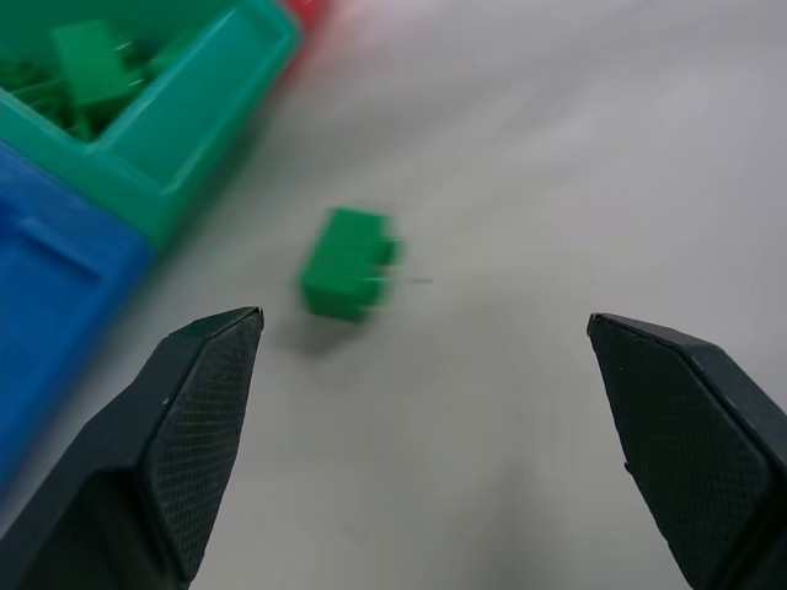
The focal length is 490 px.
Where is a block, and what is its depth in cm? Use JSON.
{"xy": [347, 262], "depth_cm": 14.3}
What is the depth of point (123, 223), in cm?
14.1
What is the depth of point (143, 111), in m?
0.144
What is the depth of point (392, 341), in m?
0.143
